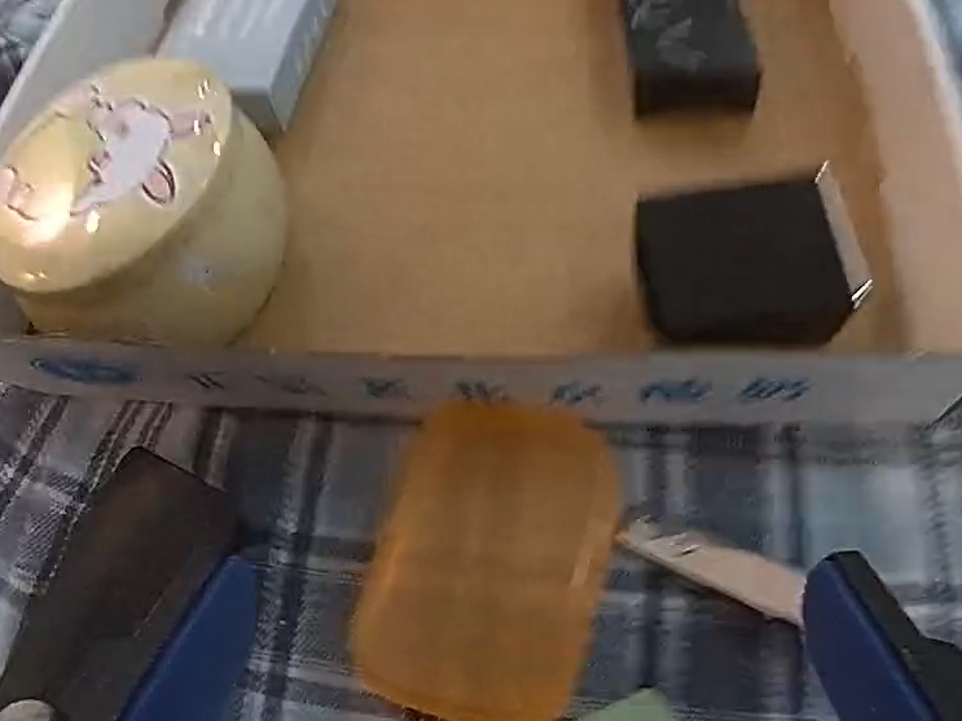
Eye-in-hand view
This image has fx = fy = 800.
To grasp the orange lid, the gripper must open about 41 millimeters.
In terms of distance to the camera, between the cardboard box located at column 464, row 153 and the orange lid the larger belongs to the cardboard box.
